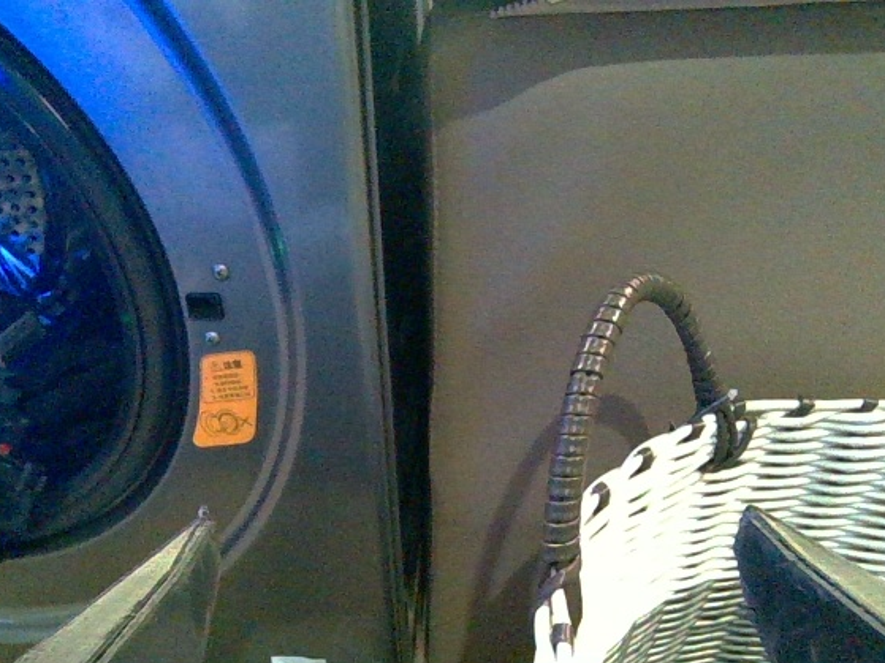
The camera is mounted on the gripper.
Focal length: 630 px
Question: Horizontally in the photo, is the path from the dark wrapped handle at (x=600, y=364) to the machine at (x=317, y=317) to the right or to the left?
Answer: left

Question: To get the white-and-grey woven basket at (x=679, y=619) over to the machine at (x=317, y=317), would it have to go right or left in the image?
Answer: left

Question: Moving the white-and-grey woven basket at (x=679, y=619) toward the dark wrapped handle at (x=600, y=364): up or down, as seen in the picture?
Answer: up

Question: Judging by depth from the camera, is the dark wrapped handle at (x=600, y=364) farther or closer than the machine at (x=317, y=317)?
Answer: closer

